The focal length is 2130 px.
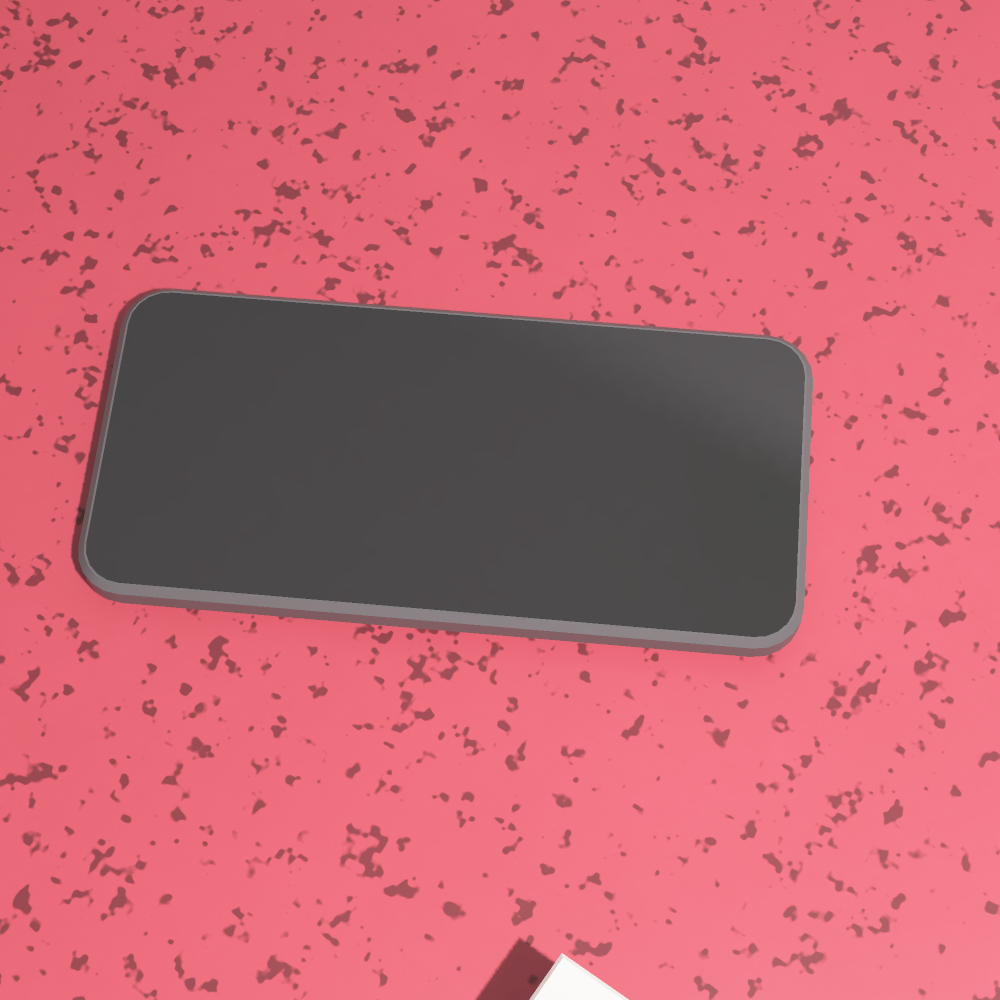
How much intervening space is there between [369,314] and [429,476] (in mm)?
42

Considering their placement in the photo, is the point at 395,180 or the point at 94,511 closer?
the point at 94,511

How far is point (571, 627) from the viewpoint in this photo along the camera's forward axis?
0.44 m

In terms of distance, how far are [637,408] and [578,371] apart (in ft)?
0.05

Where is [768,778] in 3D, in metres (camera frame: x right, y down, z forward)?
(0.055, 0.057, 0.436)

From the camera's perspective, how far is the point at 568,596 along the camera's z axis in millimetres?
445

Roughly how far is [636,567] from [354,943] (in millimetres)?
97

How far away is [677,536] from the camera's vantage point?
45.0 cm

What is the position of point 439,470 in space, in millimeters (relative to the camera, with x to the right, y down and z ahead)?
(-13, -6, 457)

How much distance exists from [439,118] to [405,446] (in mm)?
91

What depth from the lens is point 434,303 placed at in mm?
484

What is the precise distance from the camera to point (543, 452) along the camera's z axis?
1.505ft

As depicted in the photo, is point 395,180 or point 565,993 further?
point 395,180

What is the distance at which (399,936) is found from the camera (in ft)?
1.39

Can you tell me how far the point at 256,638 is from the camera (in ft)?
1.48

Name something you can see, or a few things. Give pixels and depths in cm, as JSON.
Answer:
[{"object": "phone", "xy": [454, 472], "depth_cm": 45.7}]

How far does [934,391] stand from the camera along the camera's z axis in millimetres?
473

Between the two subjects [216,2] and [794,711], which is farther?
[216,2]
